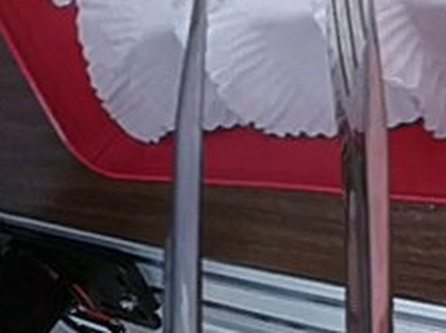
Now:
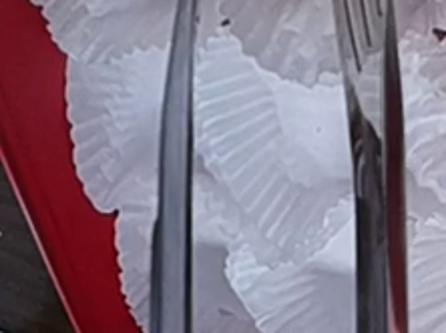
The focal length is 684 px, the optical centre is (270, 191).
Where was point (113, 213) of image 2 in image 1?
[72, 7]
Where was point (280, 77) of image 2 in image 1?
out of view
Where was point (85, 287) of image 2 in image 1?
[57, 81]
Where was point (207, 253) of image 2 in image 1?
[162, 25]
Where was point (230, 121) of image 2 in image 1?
out of view
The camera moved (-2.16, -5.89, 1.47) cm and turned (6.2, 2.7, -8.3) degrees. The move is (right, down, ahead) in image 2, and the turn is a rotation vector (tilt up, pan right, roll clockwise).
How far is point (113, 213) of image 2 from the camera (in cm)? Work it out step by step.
In image 1: (72, 7)
Lens distortion: too large to triangulate
Depth ≈ 23.0 cm
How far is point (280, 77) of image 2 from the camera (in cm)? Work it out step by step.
In image 1: out of view, so can't triangulate
Depth ≈ 16.8 cm
